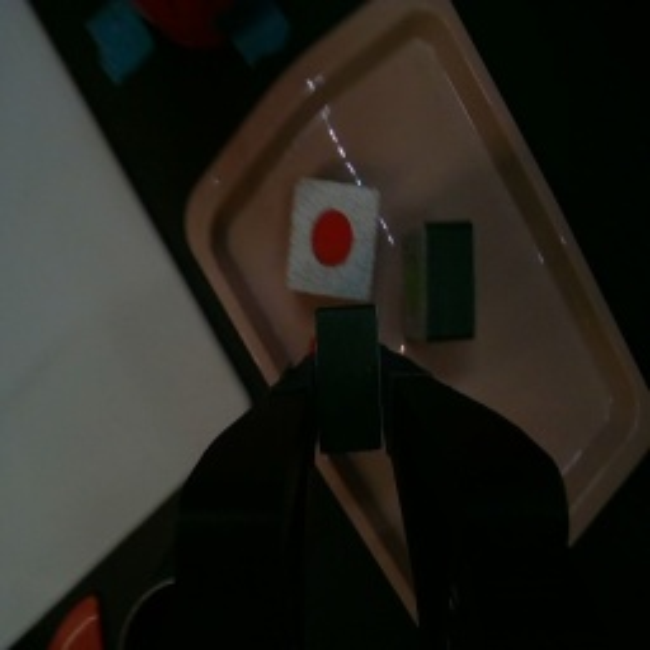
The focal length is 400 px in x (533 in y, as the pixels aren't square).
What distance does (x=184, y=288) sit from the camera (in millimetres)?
194

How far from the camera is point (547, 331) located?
7.98 inches

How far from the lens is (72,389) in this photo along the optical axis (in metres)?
0.195

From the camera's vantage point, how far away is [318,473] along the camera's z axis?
201 mm

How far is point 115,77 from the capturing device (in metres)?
0.187

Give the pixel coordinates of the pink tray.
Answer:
(521,356)

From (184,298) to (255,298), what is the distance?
35mm

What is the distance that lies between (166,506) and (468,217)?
0.187 metres

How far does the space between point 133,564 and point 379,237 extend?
6.93 inches

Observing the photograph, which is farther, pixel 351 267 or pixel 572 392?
pixel 572 392

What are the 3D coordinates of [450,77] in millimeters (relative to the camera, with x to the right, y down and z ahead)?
(60, -91, 192)

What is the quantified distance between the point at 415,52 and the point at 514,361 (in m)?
0.125

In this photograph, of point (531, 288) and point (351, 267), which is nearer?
point (351, 267)

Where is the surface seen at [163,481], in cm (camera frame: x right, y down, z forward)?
(-8.3, 5.9, 19.9)

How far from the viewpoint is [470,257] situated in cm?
16.8

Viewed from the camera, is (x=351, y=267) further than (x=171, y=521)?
No

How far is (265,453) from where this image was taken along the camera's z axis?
84 mm

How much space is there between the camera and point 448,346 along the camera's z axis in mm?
201

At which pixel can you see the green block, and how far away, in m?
[445, 275], 0.167 m
